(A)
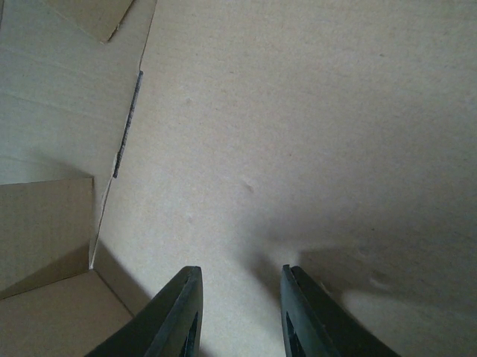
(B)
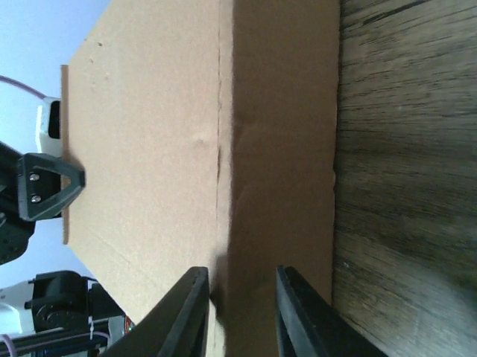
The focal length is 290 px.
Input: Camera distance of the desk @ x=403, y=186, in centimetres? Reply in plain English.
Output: The desk @ x=403, y=186 lies at roughly 10.3 cm from the camera.
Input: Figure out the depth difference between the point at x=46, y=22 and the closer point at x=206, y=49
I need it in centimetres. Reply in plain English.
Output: The distance from the camera to the point at x=46, y=22 minus the distance to the point at x=206, y=49 comes out to 55.9 cm.
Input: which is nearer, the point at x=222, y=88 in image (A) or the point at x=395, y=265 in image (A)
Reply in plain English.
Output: The point at x=222, y=88 in image (A) and the point at x=395, y=265 in image (A) differ in depth, and the closer of them is the point at x=395, y=265 in image (A).
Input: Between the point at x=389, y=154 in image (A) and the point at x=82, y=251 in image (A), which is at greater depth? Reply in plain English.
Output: From the camera's viewpoint, the farther of the point at x=389, y=154 in image (A) and the point at x=82, y=251 in image (A) is the point at x=82, y=251 in image (A).
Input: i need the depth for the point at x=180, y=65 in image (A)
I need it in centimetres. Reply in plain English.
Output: The range from the camera to the point at x=180, y=65 in image (A) is 13.7 cm.
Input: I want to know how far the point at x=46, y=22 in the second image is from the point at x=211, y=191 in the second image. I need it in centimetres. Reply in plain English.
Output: The straight-line distance between the point at x=46, y=22 in the second image and the point at x=211, y=191 in the second image is 79.8 cm.
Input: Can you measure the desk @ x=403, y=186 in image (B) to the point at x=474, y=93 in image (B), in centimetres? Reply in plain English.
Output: The desk @ x=403, y=186 in image (B) and the point at x=474, y=93 in image (B) are 3.5 cm apart.
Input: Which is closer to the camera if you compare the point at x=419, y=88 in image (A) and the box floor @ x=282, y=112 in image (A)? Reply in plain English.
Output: Between the point at x=419, y=88 in image (A) and the box floor @ x=282, y=112 in image (A), the lens is nearest to the point at x=419, y=88 in image (A).
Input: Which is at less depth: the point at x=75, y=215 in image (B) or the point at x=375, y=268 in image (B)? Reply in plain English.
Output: Comparing how far the point at x=75, y=215 in image (B) and the point at x=375, y=268 in image (B) are from the camera, the nearer is the point at x=375, y=268 in image (B).
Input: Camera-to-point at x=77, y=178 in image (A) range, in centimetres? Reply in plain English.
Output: The camera sees the point at x=77, y=178 in image (A) at a depth of 16.4 cm.
